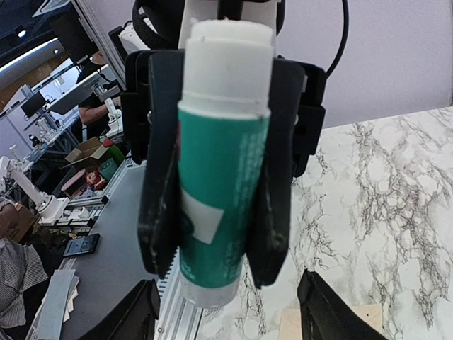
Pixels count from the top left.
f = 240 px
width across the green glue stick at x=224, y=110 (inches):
0.7
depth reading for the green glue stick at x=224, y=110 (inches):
1.7
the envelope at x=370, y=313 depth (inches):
10.8
